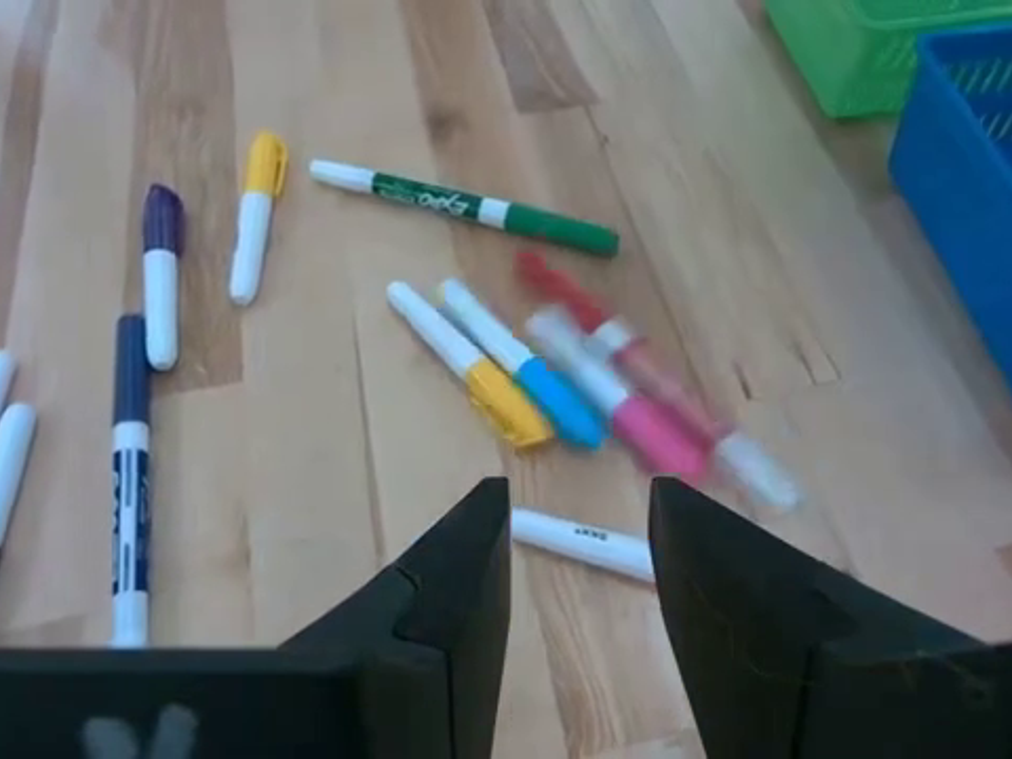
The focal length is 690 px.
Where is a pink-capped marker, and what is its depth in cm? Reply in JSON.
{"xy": [669, 452], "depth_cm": 23.6}
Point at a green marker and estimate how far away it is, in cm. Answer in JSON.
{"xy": [515, 218], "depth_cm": 27.8}
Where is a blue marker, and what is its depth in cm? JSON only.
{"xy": [580, 424], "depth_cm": 23.5}
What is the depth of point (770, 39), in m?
0.346
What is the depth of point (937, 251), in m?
0.277
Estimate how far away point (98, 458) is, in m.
0.239
